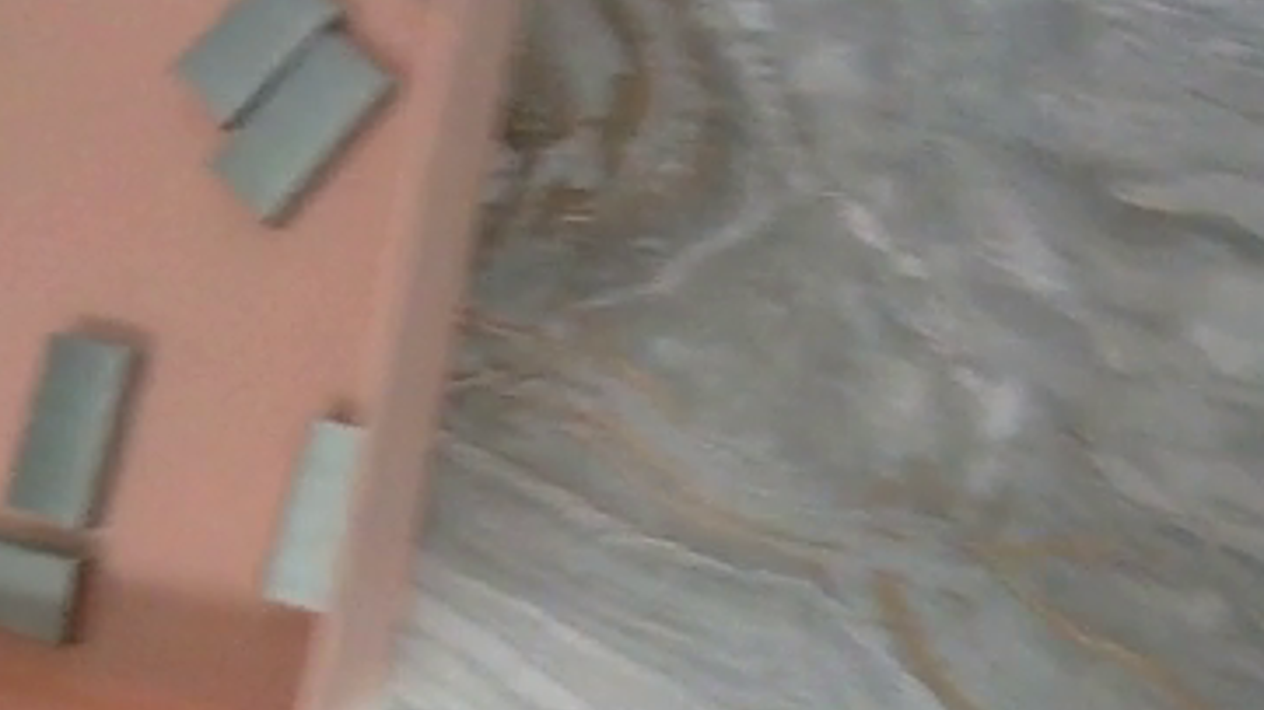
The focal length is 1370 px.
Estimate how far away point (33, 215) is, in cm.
20.1
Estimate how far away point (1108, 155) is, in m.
0.183
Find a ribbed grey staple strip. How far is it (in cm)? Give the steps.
Pixel: (64, 459)
Endpoints: (49, 518), (97, 336)
Size in the image = sqrt((97 - 49)^2 + (518 - 336)^2) = 188 px
Actual size: about 2.7 cm
Depth = focal length * actual size / size in the image = 1370 * 2.7 / 188 = 19.7 cm
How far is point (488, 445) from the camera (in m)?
0.191
